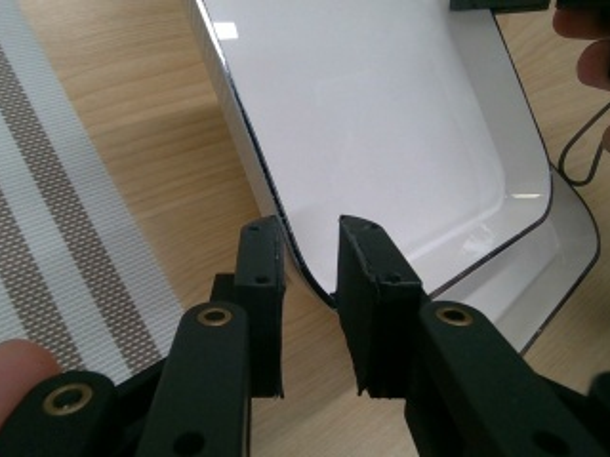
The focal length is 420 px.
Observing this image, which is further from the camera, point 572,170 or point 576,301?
point 572,170

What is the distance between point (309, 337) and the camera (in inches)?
6.60

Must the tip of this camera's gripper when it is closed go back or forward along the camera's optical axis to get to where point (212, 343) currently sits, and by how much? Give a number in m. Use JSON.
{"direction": "back", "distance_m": 0.051}

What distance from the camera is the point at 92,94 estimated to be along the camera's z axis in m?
0.173

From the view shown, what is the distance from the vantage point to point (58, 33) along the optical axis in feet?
0.586

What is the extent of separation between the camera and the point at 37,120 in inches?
6.23

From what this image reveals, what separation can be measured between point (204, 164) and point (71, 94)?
0.209 feet

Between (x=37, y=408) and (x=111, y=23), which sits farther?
(x=111, y=23)

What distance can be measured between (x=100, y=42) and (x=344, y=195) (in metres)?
0.136

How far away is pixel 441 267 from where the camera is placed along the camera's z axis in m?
0.166

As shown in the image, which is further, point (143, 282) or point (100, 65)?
point (100, 65)

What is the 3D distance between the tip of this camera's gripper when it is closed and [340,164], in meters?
0.056

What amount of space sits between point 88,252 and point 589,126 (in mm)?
358

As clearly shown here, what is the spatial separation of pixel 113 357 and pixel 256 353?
0.271 feet

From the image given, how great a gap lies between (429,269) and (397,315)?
9.4 cm

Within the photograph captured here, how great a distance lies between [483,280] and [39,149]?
0.207m

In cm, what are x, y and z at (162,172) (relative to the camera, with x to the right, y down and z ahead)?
(-6.0, -2.4, 17.2)

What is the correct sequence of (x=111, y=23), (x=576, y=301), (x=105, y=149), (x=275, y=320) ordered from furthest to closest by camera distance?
(x=576, y=301) → (x=111, y=23) → (x=105, y=149) → (x=275, y=320)

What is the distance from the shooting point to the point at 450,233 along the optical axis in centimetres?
18.3

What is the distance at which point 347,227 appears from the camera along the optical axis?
0.319 feet

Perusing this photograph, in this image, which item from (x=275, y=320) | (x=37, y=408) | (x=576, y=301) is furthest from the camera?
(x=576, y=301)

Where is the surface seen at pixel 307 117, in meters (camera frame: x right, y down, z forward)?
(0.001, -0.041, 0.152)

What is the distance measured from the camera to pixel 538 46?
0.355 meters

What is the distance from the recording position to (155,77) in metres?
0.190

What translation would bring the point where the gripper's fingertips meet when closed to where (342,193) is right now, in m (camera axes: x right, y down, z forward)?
(0.013, -0.021, 0.043)

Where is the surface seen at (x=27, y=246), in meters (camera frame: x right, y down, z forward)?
(-0.098, 0.006, 0.138)

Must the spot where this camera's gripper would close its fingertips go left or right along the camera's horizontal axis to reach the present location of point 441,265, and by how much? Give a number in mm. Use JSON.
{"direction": "right", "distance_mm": 52}
